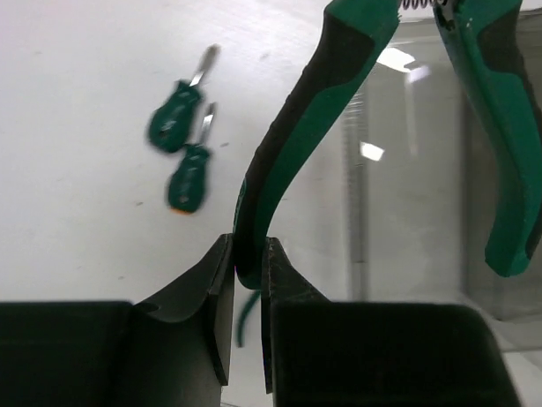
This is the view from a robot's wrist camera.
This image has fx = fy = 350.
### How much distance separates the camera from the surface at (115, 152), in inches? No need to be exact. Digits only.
12

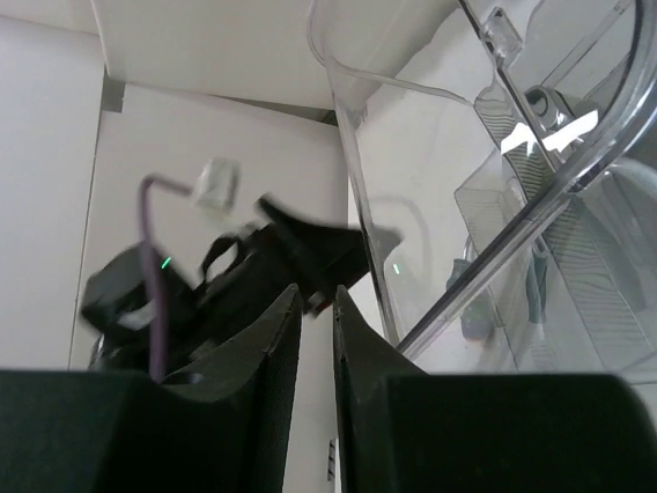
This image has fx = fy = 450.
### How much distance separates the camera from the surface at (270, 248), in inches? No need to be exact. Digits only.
14

